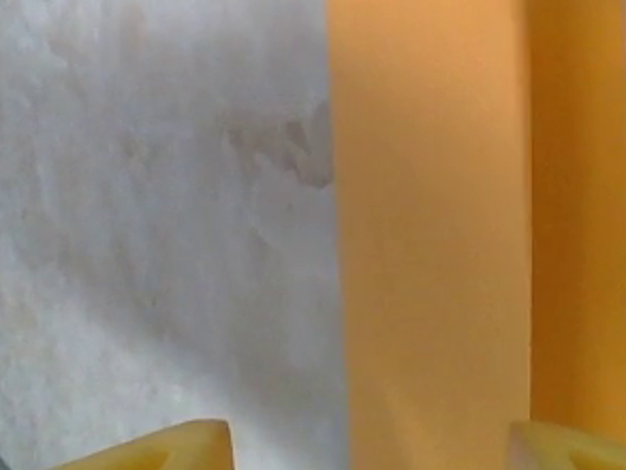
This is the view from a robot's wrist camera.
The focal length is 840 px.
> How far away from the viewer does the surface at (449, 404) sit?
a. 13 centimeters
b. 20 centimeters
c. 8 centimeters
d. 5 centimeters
b. 20 centimeters
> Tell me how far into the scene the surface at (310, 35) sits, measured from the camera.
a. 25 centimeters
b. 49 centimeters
a. 25 centimeters
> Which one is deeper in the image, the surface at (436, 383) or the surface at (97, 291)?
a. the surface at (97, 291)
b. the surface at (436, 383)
a. the surface at (97, 291)
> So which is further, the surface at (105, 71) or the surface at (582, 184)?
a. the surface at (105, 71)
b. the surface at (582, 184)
a. the surface at (105, 71)
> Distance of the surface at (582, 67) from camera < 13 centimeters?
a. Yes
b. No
b. No
